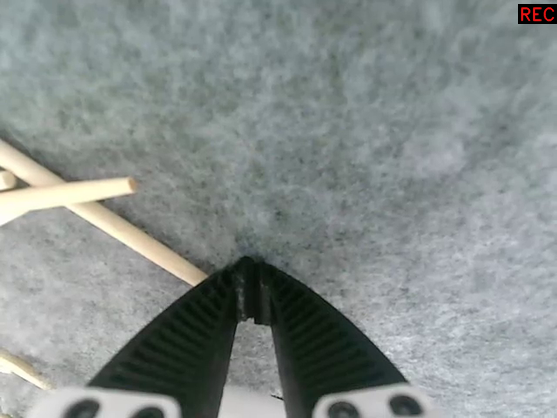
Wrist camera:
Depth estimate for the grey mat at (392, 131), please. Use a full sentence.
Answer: Seen from the camera, the grey mat at (392, 131) lies at a depth of 8.3 cm.
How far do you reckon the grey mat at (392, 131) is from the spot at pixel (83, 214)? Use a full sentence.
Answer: Measured point to point, the grey mat at (392, 131) and the spot at pixel (83, 214) are 8.4 cm apart.
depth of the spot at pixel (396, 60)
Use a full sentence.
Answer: The spot at pixel (396, 60) is at a depth of 7.5 cm.
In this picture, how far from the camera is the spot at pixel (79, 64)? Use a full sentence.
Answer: The spot at pixel (79, 64) lies at roughly 8.3 cm from the camera.
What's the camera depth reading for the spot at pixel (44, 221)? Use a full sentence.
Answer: The depth of the spot at pixel (44, 221) is 11.4 cm.
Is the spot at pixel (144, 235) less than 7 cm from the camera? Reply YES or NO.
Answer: NO
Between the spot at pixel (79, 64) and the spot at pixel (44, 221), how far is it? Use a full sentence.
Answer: The Euclidean distance from the spot at pixel (44, 221) to the spot at pixel (79, 64) measures 5.3 cm.
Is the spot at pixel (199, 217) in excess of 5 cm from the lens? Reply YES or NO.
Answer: YES
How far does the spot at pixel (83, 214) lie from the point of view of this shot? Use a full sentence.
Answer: From the viewpoint of this photo, the spot at pixel (83, 214) is 10.8 cm away.
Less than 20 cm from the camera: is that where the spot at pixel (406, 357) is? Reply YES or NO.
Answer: YES
